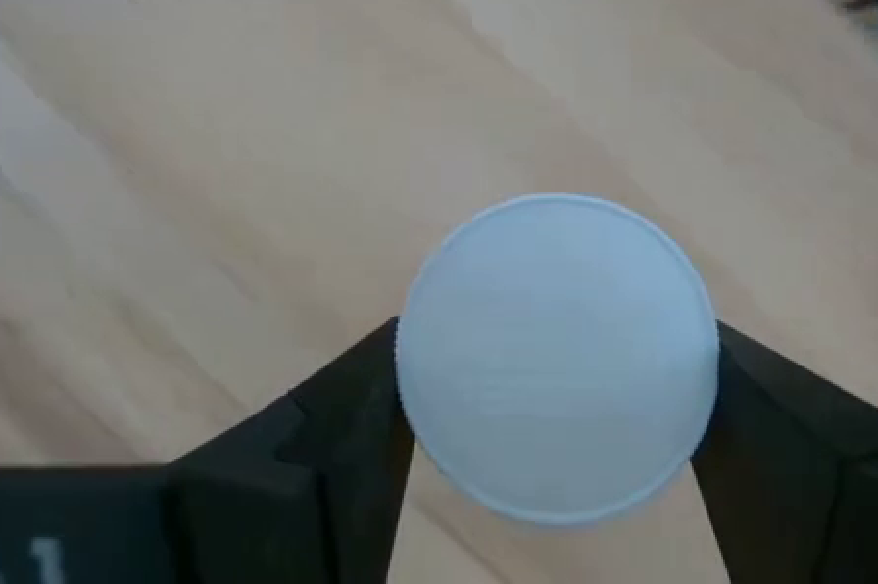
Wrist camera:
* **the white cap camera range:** 9.0 cm.
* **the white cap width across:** 4.5 cm.
